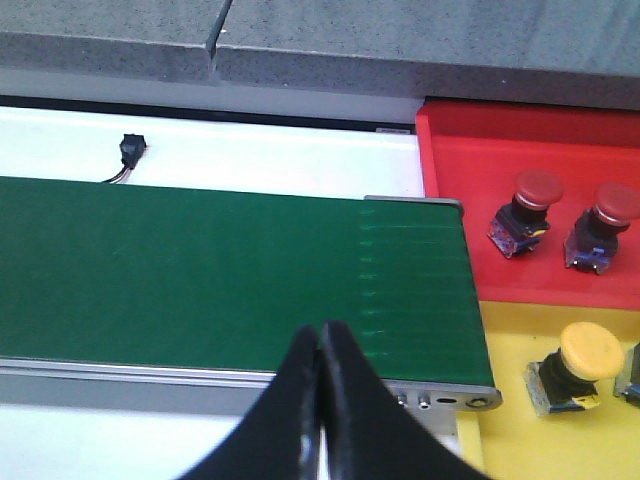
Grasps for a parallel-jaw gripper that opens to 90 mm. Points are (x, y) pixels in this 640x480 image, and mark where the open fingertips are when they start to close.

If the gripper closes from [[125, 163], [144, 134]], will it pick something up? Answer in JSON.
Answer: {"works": false, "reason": "slips"}

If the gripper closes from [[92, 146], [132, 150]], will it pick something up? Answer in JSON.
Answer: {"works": false, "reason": "finger_hits_object"}

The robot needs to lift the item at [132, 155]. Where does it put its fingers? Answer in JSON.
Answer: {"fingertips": [[113, 144], [148, 160]]}

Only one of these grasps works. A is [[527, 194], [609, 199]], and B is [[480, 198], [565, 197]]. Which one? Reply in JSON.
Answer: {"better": "B", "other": "finger_hits_object"}

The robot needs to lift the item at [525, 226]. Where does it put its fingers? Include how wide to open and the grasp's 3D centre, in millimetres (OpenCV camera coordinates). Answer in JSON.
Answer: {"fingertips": [[492, 195], [562, 225]], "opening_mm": 59, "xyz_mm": [176, -16, 417]}

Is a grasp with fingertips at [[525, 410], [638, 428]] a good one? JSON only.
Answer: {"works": false, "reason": "slips"}

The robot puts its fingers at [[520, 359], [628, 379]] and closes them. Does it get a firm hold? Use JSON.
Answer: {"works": true}

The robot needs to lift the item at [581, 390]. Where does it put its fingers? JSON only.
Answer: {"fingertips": [[534, 336], [614, 405]]}

